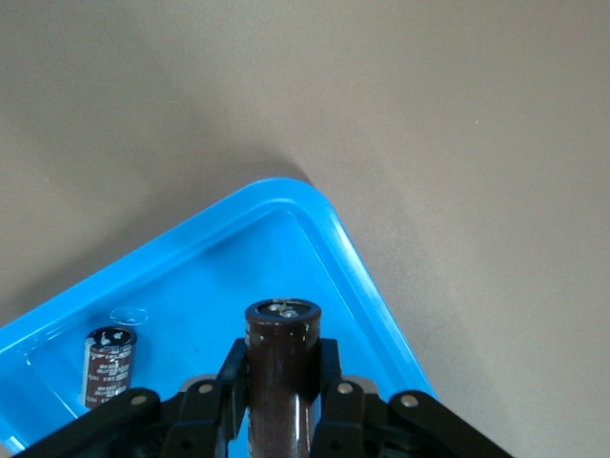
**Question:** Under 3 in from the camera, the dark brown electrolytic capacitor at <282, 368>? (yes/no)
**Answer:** No

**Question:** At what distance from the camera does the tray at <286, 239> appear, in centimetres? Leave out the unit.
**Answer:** 24.6

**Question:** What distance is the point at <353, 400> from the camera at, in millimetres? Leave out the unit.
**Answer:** 112

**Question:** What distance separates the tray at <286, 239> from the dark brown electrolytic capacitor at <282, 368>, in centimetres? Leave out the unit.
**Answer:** 12.3

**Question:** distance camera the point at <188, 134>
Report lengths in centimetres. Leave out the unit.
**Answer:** 22.7

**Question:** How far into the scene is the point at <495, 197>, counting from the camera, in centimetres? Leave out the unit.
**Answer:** 24.8

